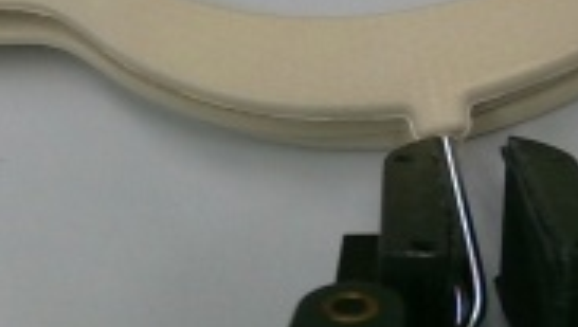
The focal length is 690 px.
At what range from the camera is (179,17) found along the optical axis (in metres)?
0.108

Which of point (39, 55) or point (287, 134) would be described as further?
point (39, 55)

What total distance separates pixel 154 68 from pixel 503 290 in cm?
5.9

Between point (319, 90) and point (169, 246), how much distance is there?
1.64 inches

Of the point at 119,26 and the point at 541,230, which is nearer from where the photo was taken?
the point at 541,230

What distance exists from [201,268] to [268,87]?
36 millimetres

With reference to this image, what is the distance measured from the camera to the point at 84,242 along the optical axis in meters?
0.127

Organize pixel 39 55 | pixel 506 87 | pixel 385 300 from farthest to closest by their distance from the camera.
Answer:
pixel 39 55 > pixel 506 87 > pixel 385 300

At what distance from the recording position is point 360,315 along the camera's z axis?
2.55 inches

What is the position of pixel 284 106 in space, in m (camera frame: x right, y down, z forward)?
(0.000, -0.008, 0.098)

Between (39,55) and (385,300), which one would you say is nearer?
(385,300)

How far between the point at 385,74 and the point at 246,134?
0.037 meters

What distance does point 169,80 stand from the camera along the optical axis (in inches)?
4.12

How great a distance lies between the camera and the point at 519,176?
0.082m

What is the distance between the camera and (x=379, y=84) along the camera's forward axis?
9.5 centimetres

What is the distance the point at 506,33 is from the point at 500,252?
0.101 ft

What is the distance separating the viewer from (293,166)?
0.378ft

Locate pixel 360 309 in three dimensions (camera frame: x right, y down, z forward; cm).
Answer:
(0.7, 1.4, 6.6)

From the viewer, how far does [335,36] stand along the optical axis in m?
0.100

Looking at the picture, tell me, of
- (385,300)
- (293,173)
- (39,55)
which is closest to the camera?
(385,300)

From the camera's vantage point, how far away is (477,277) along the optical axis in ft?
0.279

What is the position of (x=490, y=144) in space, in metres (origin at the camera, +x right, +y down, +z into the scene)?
(0.029, -0.003, 0.097)
